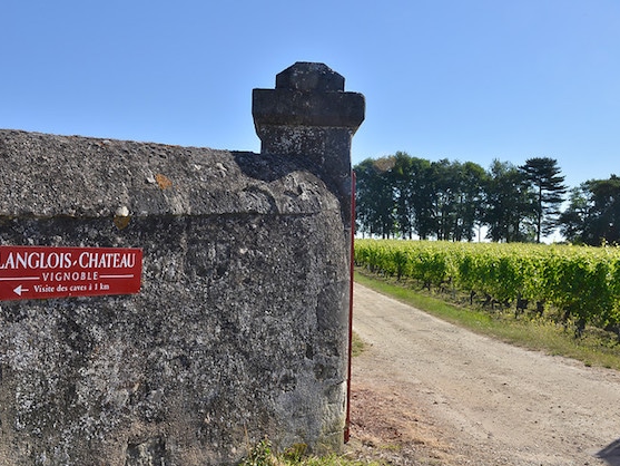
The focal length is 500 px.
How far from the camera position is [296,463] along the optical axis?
3607 mm

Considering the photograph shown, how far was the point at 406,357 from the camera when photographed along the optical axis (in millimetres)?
8462

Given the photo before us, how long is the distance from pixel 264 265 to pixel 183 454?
1303mm

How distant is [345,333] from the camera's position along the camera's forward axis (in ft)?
13.1

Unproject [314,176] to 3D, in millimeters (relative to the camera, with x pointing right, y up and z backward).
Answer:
(35, 448, -3978)

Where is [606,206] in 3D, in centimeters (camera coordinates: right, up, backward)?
(3327, 296, -5679)

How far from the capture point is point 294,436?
369 cm

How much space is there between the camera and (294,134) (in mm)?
4164

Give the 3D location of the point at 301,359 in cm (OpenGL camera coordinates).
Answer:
(-7, -93, -371)

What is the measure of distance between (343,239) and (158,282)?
61.7 inches

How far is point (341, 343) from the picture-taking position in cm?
395

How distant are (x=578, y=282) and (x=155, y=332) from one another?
11.5m

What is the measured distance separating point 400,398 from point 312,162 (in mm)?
3289

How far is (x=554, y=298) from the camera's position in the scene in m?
12.9

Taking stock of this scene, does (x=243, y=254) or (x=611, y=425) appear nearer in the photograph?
(x=243, y=254)

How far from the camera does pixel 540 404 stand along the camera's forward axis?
6.13 m

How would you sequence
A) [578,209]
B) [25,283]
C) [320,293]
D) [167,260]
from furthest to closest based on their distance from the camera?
[578,209] > [320,293] > [167,260] > [25,283]

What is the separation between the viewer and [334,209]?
3993 millimetres

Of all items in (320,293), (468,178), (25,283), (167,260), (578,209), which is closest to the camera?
(25,283)

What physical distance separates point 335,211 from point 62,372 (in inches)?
87.2

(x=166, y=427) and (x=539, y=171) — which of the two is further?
(x=539, y=171)

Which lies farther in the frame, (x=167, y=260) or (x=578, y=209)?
(x=578, y=209)

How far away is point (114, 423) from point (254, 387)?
3.11ft
